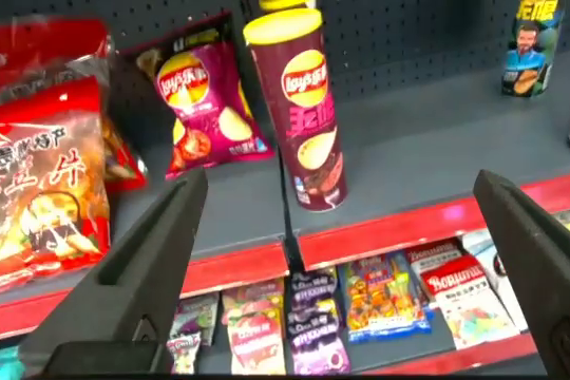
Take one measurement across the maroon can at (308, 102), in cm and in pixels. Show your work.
Physical size ≈ 6.2 cm
Opposite edges: (270, 108), (333, 99)
Apparent size = sqrt((333 - 270)^2 + (108 - 99)^2) = 64 px
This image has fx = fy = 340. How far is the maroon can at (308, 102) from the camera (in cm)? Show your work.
Distance from the camera = focal length * physical size / apparent size = 340 * 6.2 / 64 = 32.9 cm
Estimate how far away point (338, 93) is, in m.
0.601
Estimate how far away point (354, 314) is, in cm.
70.2
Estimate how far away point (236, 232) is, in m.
0.399
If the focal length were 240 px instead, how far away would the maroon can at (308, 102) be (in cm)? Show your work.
Distance from the camera = focal length * physical size / apparent size = 240 * 6.2 / 64 = 23.2 cm
